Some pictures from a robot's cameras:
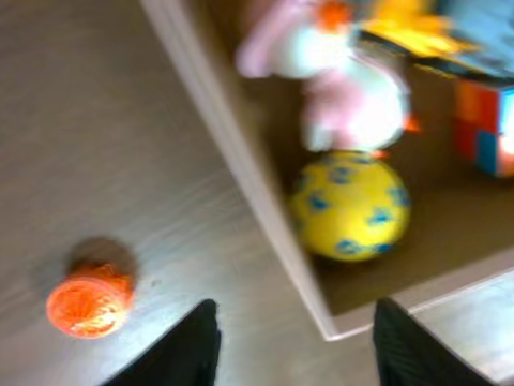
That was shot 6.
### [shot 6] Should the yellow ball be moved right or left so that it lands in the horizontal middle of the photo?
left

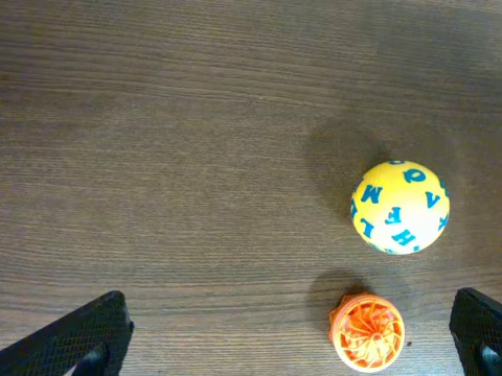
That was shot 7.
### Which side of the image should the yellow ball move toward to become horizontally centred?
left

